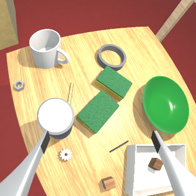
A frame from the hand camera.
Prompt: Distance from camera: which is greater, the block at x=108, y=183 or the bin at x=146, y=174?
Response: bin

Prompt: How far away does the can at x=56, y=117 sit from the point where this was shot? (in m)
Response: 0.228

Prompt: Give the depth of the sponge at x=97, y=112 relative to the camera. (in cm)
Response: 33.8

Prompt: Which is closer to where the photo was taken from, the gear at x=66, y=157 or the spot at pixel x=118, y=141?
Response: gear at x=66, y=157

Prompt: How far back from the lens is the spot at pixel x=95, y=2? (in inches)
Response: 64.5

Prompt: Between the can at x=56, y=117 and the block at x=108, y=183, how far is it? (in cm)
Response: 20.3

